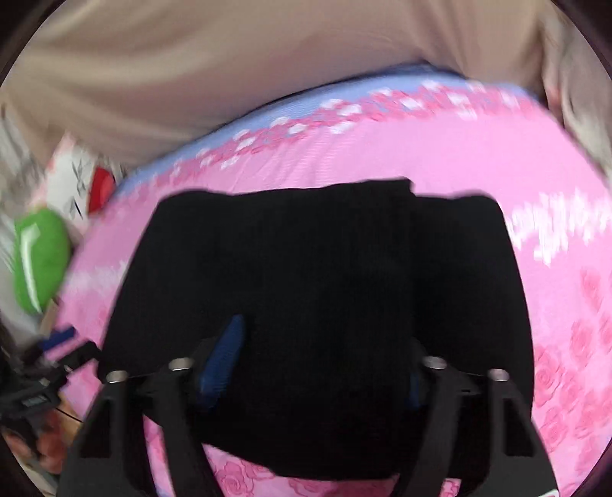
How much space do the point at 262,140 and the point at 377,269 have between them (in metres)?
0.33

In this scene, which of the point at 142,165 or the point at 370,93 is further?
the point at 142,165

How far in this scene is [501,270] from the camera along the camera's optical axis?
119 millimetres

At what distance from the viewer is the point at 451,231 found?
0.15 metres

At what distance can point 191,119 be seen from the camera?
0.44m

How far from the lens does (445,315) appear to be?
0.12 meters

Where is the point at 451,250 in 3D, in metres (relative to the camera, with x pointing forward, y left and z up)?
(0.140, -0.098, 0.004)

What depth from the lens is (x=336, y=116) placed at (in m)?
0.32

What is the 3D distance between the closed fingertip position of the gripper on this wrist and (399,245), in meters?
0.08

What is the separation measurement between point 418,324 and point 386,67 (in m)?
0.47

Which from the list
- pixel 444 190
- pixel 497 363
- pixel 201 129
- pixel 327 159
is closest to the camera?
pixel 497 363

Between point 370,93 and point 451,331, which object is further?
point 370,93

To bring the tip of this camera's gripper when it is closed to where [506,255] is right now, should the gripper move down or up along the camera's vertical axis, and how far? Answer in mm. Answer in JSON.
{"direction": "up", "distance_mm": 37}

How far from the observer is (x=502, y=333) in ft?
0.32

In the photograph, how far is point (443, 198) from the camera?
16.8cm

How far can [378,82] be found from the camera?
34.4cm

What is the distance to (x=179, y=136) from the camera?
1.639 ft

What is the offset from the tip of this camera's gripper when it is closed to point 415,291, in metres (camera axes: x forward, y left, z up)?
(0.003, -0.064, 0.016)

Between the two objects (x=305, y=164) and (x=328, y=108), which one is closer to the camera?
(x=305, y=164)

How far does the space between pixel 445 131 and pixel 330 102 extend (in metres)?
0.22

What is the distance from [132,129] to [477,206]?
74.9 cm

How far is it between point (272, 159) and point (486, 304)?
0.30 metres

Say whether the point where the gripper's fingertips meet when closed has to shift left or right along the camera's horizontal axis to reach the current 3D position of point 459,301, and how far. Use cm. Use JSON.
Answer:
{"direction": "right", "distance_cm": 9.0}

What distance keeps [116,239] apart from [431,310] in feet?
1.78

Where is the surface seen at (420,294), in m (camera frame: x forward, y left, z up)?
(0.130, -0.068, -0.022)

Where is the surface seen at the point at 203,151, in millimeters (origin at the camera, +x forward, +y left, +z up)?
(448, 228, 231)

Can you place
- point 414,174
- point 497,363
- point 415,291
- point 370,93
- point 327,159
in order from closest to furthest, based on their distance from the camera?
point 497,363 → point 415,291 → point 414,174 → point 327,159 → point 370,93
